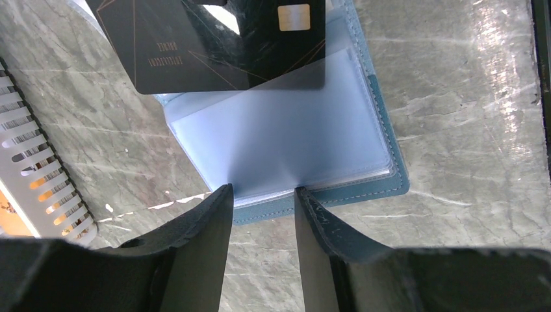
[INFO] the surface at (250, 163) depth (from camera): 14.0 cm.
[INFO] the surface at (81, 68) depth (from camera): 15.9 cm.
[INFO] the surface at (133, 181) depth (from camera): 18.8 cm.
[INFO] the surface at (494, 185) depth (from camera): 12.4 cm.
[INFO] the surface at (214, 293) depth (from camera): 10.0 cm.
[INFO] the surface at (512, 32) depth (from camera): 9.9 cm.
